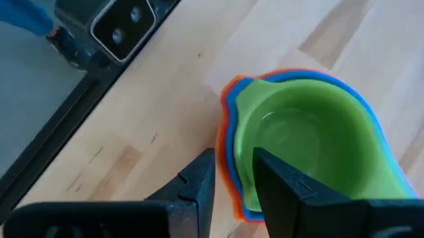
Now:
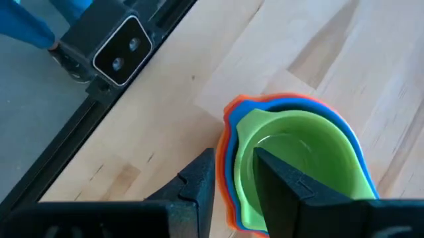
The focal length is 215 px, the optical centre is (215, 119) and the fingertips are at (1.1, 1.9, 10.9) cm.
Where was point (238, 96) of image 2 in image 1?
[237, 75]
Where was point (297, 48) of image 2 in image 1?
[309, 28]
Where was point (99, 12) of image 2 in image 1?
out of view
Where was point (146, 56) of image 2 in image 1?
[148, 30]
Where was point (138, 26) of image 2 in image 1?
out of view
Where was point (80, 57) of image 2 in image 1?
[76, 25]
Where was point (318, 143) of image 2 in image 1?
[329, 115]
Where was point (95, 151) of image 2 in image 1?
[94, 132]
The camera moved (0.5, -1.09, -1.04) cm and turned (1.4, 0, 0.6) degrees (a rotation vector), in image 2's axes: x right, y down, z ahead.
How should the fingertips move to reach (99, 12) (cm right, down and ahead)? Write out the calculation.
Match in image 1: out of view, so can't triangulate
Depth by eye ≈ 13.1 cm
Right of the camera ≈ -7.2 cm
Down from the camera ≈ -6.6 cm
Offset = (right, down, depth) - fingertips = (-7.2, -6.6, 13.1) - (1.1, 1.9, 10.9) = (-8.3, -8.5, 2.2) cm
If I closed now, would that point be between the fingertips? no
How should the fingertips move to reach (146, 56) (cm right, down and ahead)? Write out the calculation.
Match in image 1: (148, 30)
Lens distortion: small
Without the rotation = (148, 30) rotated by (-1.4, 0, -0.6) degrees = (148, 37)
Shift in y = 37 - 56 = -19 px
Pixels from centre = 37 - 119 = -82 px
Depth = (focal length * move down - pixels from centre * move ahead) / shift = (215 * (-1.09) - (-82) * (-1.04)) / (-19) = (-234.35 - 85.28) / (-19) = -319.63 / (-19) = 16.8 cm
Right of the camera = (x - centre x) * depth / focal length = (146 - 215) * 16.8 / 215 = -5.4 cm
Down from the camera = (y - centre y) * depth / focal length = (56 - 119) * 16.8 / 215 = -4.9 cm
Offset = (right, down, depth) - fingertips = (-5.4, -4.9, 16.8) - (1.1, 1.9, 10.9) = (-6.5, -6.8, 5.9) cm
If I closed now, would that point be between the fingertips? no
